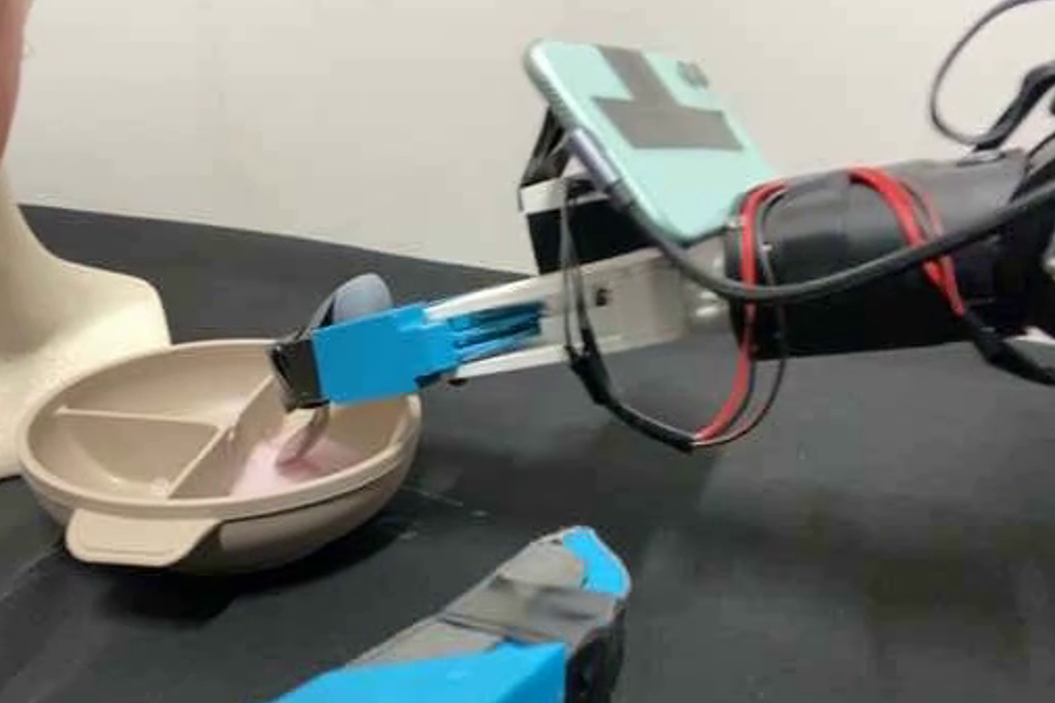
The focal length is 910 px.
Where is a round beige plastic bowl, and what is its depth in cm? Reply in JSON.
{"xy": [136, 453], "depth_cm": 42.5}
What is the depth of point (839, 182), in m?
0.281
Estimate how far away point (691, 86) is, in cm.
33.2
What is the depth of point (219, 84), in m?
0.756
